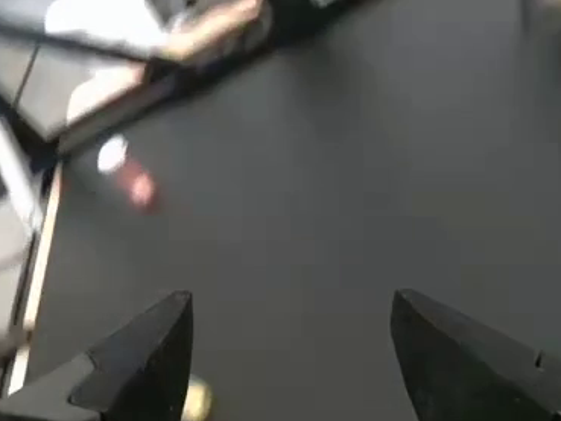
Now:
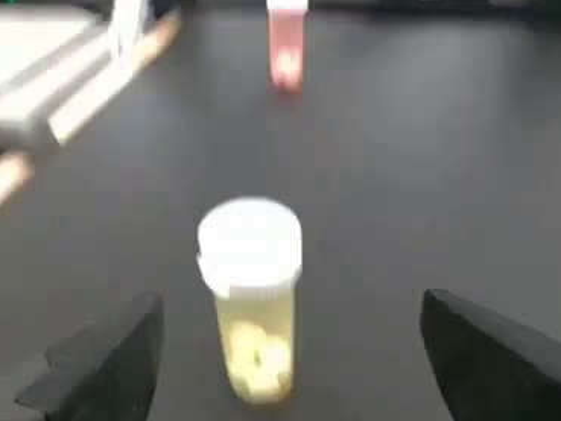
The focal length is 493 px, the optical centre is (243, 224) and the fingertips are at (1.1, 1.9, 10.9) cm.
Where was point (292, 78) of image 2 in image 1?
[147, 192]
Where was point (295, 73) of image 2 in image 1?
[148, 186]
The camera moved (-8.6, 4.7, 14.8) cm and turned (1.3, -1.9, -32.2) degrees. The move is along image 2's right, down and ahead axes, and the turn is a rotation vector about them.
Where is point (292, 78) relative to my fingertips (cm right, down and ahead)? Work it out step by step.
Match in image 1: (147, 192)
Lens distortion: small
Without the rotation = (147, 192) rotated by (-1.3, 1.9, 32.2) degrees = (192, 161)
Shift in x = 192 − 292 = -100 px
Pixels from centre = 192 − 243 = -51 px
Depth = (focal length × move right − pixels from centre × move ahead) / shift = (493 × (-8.6) − (-51) × 14.8) / (-100) = (-4239.8 − (-754.8)) / (-100) = -3485 / (-100) = 34.9 cm
Right of the camera = (x − centre x) × depth / focal length = (292 − 243) × 34.9 / 493 = 3.5 cm
Down from the camera = (y − centre y) × depth / focal length = (78 − 224) × 34.9 / 493 = -10.3 cm
Offset = (right, down, depth) − fingertips = (3.5, -10.3, 34.9) − (1.1, 1.9, 10.9) = (2.4, -12.2, 24.0) cm
If I closed now, would that point be between the fingertips? no
